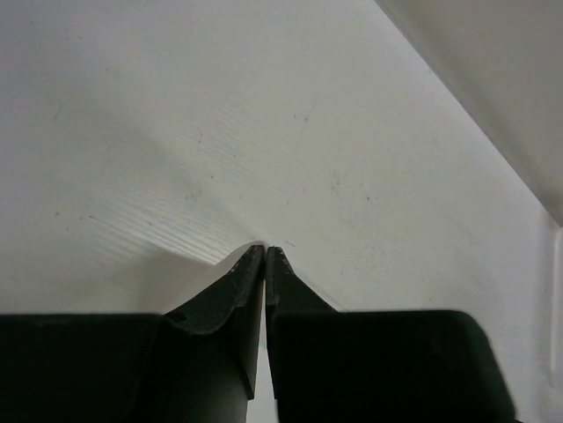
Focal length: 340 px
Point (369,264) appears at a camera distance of 30.0 centimeters.
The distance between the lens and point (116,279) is 18.2 centimeters.
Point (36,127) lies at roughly 16.7 centimeters from the camera.
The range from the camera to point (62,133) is 17.4 centimeters.
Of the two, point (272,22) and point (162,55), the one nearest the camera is point (162,55).
